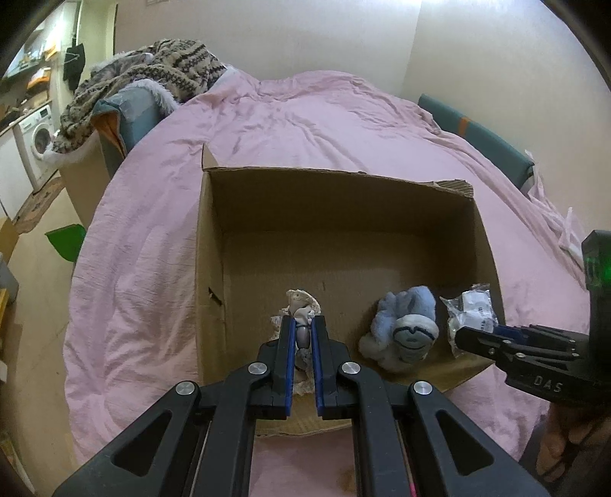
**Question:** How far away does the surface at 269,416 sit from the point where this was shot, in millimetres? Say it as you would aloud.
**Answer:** Sixty-four millimetres.

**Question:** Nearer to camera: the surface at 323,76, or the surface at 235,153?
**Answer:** The surface at 235,153.

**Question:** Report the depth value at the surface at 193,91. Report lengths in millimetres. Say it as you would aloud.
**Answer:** Five hundred sixteen millimetres.

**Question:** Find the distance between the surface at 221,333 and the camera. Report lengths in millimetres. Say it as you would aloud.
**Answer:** One hundred ninety millimetres.

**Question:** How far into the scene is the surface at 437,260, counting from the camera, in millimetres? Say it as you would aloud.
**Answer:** Two hundred eighty-two millimetres.

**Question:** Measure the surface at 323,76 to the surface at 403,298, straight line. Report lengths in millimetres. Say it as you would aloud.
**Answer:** One thousand four hundred twenty-seven millimetres.

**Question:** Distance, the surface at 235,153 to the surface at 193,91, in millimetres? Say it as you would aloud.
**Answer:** Three hundred twenty-seven millimetres.

